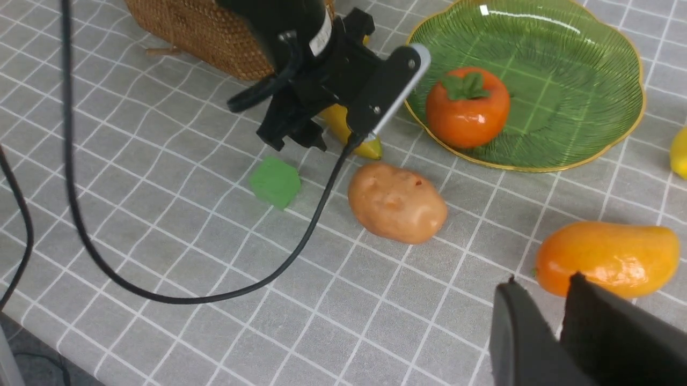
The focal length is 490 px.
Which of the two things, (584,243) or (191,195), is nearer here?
(584,243)

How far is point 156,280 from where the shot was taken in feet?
1.537

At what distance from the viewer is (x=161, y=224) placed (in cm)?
49.8

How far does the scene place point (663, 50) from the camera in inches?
22.16

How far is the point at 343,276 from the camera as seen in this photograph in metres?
0.455

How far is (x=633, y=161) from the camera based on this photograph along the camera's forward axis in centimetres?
49.1

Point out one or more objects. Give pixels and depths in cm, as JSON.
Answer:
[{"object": "mango", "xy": [600, 257], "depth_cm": 38.9}]

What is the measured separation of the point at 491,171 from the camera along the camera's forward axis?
1.634 feet

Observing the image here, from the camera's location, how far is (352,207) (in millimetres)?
453

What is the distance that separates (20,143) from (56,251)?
163 mm

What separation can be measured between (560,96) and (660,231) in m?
0.197

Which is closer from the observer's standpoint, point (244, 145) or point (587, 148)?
point (587, 148)

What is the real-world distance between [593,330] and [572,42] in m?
0.541

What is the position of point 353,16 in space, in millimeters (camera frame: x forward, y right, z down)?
(433, 0, -165)

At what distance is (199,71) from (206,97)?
45mm

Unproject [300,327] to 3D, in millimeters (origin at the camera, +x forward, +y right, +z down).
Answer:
(437, -48, 113)

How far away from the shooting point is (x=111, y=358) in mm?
437

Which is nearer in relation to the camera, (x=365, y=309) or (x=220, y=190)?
(x=365, y=309)
